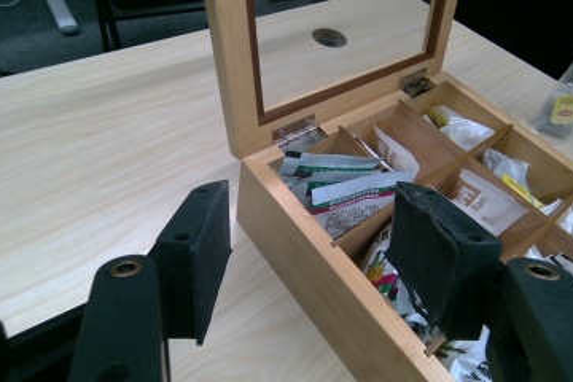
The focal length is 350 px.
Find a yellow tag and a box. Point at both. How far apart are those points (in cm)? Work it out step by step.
Yellow tag: at (567, 107), depth: about 38.0 cm
Box: at (381, 96), depth: about 28.5 cm
Difference in the image plane: about 23.5 cm
Depth difference = 38.0 - 28.5 = 9.5 cm
Total distance = sqrt(difference in the image plane^2 + depth difference^2) = sqrt(23.5^2 + 9.5^2) = 25.3 cm
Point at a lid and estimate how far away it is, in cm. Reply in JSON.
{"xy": [314, 59], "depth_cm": 44.0}
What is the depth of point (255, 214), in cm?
24.5
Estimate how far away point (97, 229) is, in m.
0.259
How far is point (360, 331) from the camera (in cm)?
19.2
